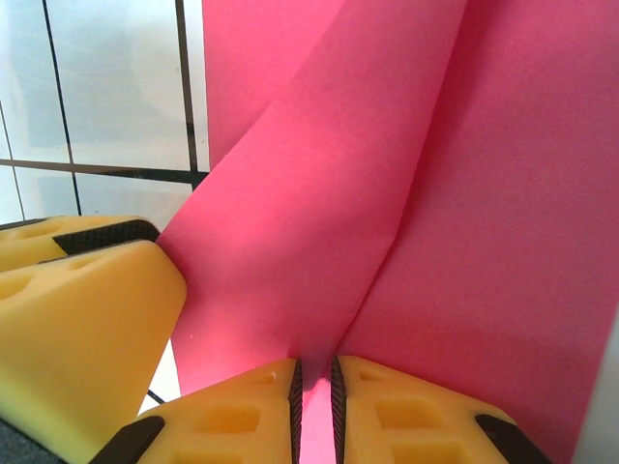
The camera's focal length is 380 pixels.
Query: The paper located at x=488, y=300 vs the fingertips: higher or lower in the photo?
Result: Higher
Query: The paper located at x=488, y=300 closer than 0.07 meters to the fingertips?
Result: Yes
